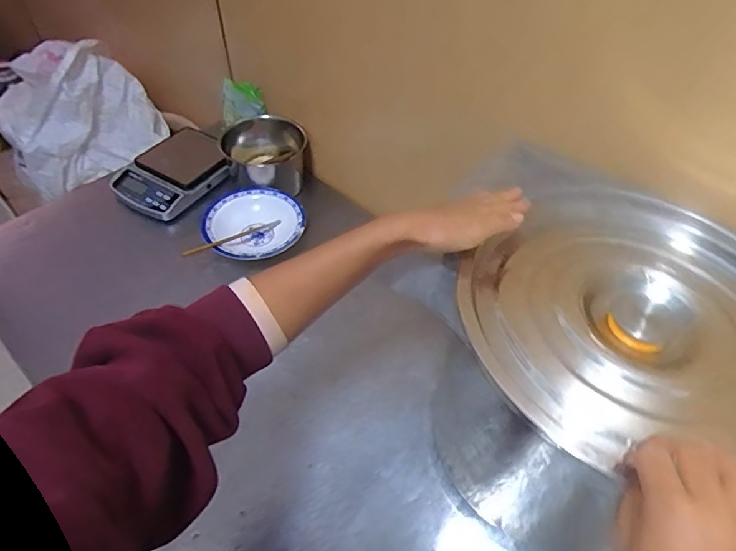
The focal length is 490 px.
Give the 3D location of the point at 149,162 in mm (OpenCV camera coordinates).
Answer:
(-422, -220, 945)

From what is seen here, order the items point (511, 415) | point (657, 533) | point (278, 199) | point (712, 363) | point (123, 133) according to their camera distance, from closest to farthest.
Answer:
1. point (657, 533)
2. point (712, 363)
3. point (511, 415)
4. point (278, 199)
5. point (123, 133)

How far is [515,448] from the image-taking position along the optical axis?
0.545 metres

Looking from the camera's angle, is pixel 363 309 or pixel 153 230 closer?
pixel 363 309

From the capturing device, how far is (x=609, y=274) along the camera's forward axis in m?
0.466

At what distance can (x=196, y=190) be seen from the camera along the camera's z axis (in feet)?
2.953

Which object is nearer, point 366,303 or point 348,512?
point 348,512

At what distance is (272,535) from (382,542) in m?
0.130

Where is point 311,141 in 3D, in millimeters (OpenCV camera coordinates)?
(-108, -257, 936)

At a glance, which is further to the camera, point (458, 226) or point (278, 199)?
point (278, 199)

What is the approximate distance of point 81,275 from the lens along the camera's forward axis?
2.894ft

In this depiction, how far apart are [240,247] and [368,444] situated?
1.289ft

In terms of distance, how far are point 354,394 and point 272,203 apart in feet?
1.218

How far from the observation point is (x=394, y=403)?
2.274 ft

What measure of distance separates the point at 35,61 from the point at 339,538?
58.63 inches

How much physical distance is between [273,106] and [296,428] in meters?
0.950

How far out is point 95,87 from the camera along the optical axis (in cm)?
108.4

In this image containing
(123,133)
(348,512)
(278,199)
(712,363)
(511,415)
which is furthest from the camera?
(123,133)

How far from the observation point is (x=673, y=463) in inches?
11.44

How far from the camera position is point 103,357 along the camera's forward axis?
325mm

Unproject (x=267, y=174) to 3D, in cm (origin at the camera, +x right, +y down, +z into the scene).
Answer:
(-18.1, -18.2, 88.5)

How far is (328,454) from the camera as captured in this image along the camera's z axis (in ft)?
2.114

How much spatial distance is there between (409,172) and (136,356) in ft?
2.322
